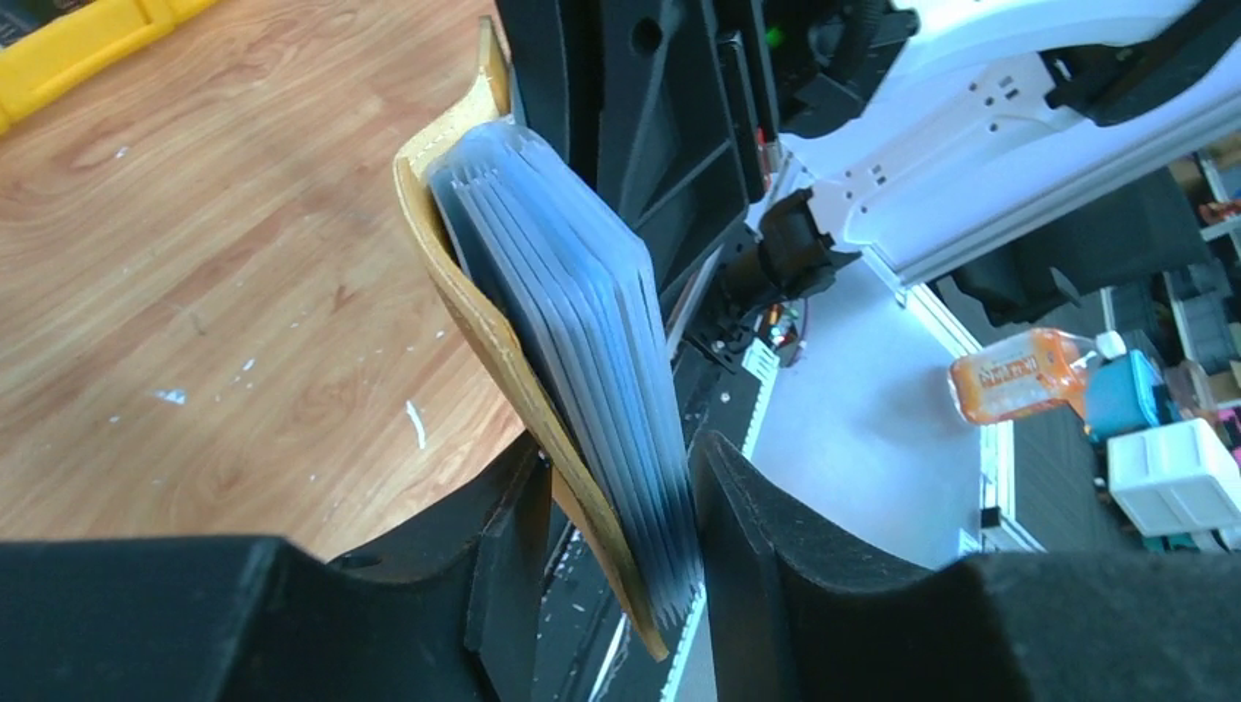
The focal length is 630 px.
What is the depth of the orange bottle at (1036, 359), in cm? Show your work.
Actual size ≈ 10.5 cm
Edges: (1034, 330), (1042, 410)
Size in the image = √((1042 - 1034)² + (410 - 330)²) = 80 px
Depth = focal length · actual size / size in the image = 630 · 10.5 / 80 = 82.7 cm
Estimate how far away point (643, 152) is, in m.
0.169
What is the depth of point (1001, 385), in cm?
83.9
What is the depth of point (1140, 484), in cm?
325.7
